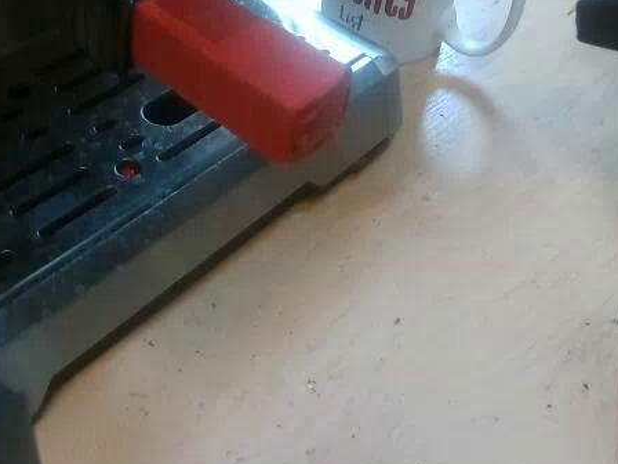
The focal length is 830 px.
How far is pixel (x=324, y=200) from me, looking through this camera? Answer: 41.6 cm or so.
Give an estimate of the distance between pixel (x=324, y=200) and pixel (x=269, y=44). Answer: Straight line: 24.4 cm.
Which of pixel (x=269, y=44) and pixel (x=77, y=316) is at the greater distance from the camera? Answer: Pixel (x=77, y=316).
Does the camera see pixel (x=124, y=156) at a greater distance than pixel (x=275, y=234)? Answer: No
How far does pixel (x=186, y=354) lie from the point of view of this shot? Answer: I'd estimate 34.5 cm.
